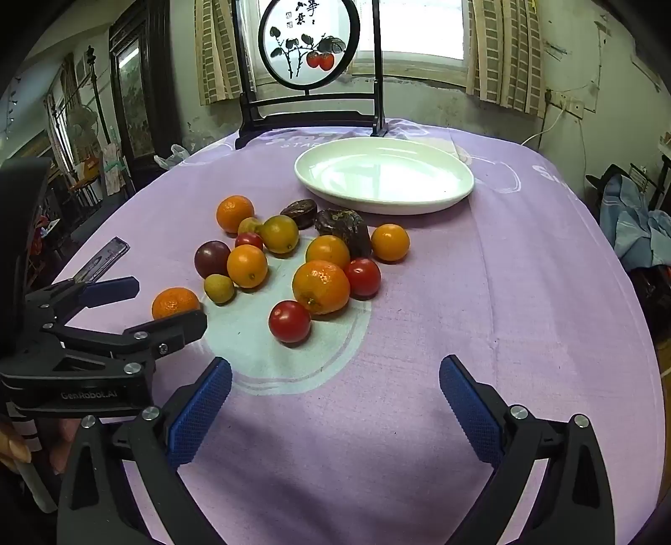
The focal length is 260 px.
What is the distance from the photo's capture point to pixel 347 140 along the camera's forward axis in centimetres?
40.9

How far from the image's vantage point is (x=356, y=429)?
141 millimetres

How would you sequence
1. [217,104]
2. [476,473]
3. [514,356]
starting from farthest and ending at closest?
[217,104]
[514,356]
[476,473]

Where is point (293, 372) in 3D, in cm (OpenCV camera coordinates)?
(-3.0, 6.0, 17.0)

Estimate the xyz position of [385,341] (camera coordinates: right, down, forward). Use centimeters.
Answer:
(3.5, 4.0, 18.3)

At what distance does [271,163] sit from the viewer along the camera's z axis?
1.396ft

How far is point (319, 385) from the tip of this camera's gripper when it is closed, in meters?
0.05

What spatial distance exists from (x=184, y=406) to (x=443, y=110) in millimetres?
1253

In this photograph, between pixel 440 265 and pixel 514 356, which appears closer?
pixel 514 356

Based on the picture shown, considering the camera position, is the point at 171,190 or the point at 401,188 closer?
the point at 401,188

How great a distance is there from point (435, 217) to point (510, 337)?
0.17 m

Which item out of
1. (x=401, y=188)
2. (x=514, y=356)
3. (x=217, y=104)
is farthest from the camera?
(x=217, y=104)

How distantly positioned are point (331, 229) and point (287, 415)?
0.17 metres

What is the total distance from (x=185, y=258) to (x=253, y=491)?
0.827 feet

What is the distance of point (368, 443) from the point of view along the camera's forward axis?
134mm

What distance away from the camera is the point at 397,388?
15.7 cm

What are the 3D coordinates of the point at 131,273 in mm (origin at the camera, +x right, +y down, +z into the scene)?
(-266, -15, 256)

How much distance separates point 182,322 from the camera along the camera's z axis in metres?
0.12

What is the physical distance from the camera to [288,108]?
1.07 m

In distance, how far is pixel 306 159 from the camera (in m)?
0.36

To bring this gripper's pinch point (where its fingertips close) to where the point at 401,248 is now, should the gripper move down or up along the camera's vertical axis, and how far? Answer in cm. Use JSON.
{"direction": "up", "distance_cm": 6.9}

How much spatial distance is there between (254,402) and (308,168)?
1.063ft

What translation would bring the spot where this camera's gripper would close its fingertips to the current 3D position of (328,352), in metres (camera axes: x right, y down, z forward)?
(-0.008, 0.011, 0.051)

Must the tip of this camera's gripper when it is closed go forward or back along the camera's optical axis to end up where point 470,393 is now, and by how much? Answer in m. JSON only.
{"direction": "back", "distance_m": 0.048}

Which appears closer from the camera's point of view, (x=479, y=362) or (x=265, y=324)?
(x=479, y=362)

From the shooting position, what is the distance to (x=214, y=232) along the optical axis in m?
0.29

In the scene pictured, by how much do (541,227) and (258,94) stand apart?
137.0 cm
